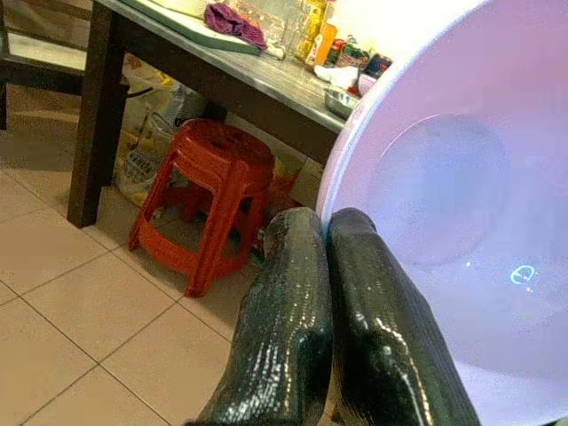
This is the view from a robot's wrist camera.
What's the spatial distance between the point at (x=178, y=294) and the bowl at (x=452, y=204) in mm? Reply in plain English.
Answer: Looks like 1103 millimeters.
How far from the camera would you say the bowl at (x=452, y=204) is in mm? Reply in plain English.
Answer: I'd say 144 millimeters.
Tell me the distance from the viewpoint to the point at (x=503, y=97). [mm] Reply in plain English.
Answer: It's 126 millimeters away.
Which is the more distant of the point at (x=232, y=137) and the point at (x=392, y=145)? Reply in plain English.
Answer: That would be the point at (x=232, y=137).
